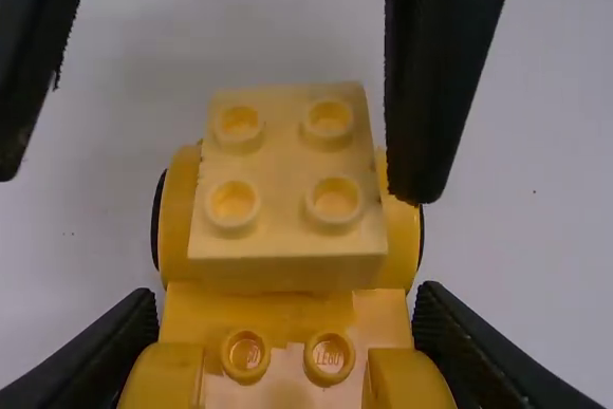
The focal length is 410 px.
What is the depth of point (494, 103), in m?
0.152
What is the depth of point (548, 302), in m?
0.109
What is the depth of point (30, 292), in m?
0.107
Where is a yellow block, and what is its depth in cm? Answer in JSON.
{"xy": [165, 376], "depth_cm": 7.3}
